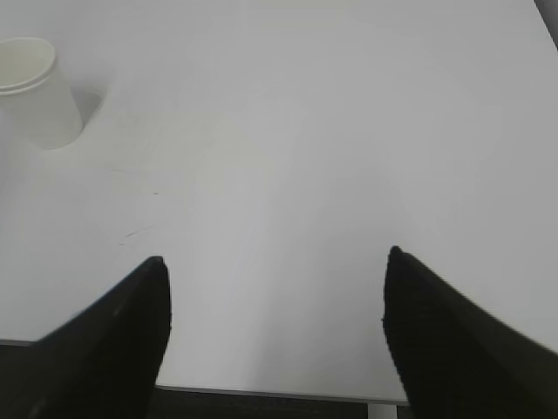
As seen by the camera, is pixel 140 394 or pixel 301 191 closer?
pixel 140 394

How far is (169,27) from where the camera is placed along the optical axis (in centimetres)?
58.7

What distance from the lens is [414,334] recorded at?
0.330 feet

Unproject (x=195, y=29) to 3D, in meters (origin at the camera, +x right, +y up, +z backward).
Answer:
(-0.115, 0.222, -0.581)

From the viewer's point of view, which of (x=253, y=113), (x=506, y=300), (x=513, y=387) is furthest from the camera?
(x=253, y=113)

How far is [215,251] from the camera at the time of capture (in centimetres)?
38.1

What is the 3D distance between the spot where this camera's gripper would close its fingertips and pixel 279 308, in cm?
23.6

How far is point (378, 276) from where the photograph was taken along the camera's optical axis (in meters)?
0.359

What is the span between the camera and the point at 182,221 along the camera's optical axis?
0.401 m

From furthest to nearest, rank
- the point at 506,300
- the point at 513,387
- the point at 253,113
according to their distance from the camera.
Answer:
the point at 253,113 > the point at 506,300 > the point at 513,387

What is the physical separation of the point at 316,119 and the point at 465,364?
0.408 meters

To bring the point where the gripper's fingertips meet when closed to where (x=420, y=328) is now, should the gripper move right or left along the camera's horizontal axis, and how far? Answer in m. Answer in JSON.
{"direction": "right", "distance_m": 0.033}

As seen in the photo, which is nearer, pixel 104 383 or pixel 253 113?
pixel 104 383

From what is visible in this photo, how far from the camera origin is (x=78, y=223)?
1.330 ft

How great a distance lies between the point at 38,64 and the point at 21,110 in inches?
2.01

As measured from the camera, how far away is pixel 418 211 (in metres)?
0.393

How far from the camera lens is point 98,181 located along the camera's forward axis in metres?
0.435

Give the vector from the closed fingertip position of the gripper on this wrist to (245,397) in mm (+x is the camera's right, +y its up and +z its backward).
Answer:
(-25, -123, -192)

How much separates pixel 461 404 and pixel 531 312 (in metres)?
0.306

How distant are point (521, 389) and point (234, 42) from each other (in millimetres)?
554

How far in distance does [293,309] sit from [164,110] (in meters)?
0.278

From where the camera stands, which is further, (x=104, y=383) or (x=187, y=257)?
(x=187, y=257)

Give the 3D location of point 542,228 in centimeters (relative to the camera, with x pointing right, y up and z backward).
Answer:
(22.8, -3.0, -37.5)

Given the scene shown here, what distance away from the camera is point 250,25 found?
57.9 centimetres

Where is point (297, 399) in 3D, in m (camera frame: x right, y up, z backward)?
(0.012, -0.148, -0.310)

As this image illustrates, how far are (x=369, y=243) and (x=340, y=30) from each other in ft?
1.039

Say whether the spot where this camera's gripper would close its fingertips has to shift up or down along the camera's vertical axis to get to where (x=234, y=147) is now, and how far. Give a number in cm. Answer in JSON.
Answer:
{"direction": "up", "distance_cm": 7.5}
